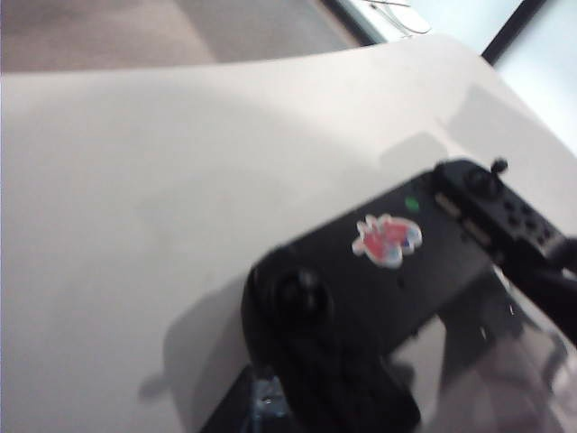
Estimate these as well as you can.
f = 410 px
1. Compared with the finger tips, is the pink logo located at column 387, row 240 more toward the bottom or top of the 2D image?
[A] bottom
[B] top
[B] top
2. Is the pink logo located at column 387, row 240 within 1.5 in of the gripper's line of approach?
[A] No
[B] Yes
[A] No
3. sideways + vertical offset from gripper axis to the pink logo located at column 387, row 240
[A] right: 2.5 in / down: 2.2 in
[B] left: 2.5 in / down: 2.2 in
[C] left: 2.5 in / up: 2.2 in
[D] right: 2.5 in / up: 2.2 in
[A] right: 2.5 in / down: 2.2 in
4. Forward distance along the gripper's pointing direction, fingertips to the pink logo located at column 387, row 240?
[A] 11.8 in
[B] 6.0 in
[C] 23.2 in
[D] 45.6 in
[B] 6.0 in
